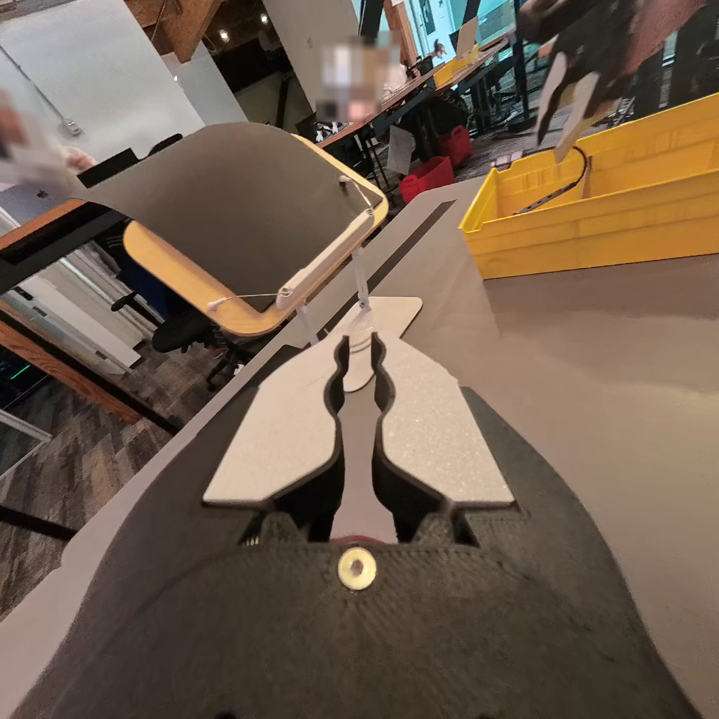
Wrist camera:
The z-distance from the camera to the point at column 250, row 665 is 0.04 meters.
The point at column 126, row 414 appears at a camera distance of 2.34 meters.
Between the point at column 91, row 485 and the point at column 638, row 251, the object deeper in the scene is the point at column 91, row 485.
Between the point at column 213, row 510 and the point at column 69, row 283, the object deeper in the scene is the point at column 69, row 283.
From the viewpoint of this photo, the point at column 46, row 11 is 2.93 meters away.
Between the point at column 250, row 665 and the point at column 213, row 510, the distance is 0.03 meters.
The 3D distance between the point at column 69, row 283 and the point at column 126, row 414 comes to 2.06 meters.
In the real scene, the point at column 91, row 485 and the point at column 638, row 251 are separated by 2.91 meters, point to point.
